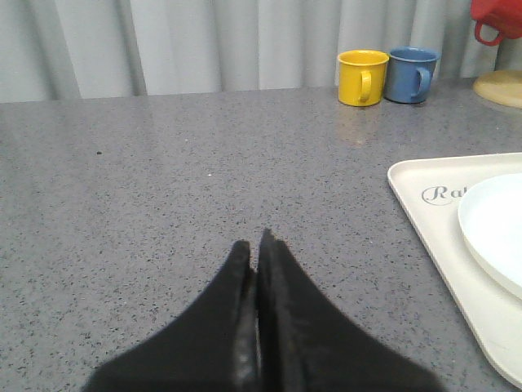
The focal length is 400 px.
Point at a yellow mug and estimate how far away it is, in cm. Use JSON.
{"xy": [361, 67], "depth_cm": 58.5}
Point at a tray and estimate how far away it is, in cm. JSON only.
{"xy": [428, 187], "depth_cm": 42.4}
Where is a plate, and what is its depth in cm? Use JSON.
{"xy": [490, 207], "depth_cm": 37.8}
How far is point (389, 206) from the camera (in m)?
0.404
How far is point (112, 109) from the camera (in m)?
0.659
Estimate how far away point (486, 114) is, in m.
0.579
